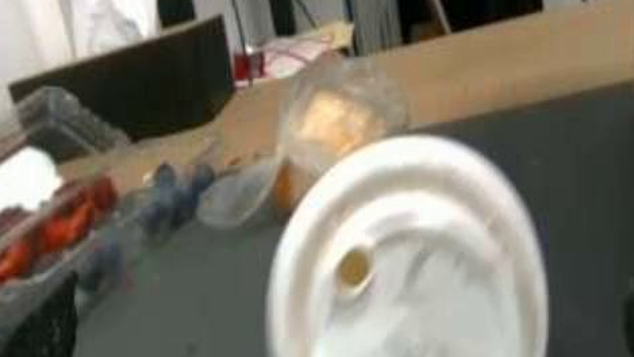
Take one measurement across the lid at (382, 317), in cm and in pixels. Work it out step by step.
Real span: about 8.9 cm
Edge pixels: (268, 317), (546, 317)
Span in the image = 546 - 268 = 278 px
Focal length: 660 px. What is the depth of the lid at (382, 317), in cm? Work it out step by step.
Distance from the camera = focal length * real span / span in the image = 660 * 8.9 / 278 = 21.1 cm
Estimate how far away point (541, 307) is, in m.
0.21
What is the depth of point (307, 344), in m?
0.21
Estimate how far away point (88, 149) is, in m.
0.58
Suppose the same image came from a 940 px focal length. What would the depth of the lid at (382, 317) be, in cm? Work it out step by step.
Distance from the camera = focal length * real span / span in the image = 940 * 8.9 / 278 = 30.1 cm
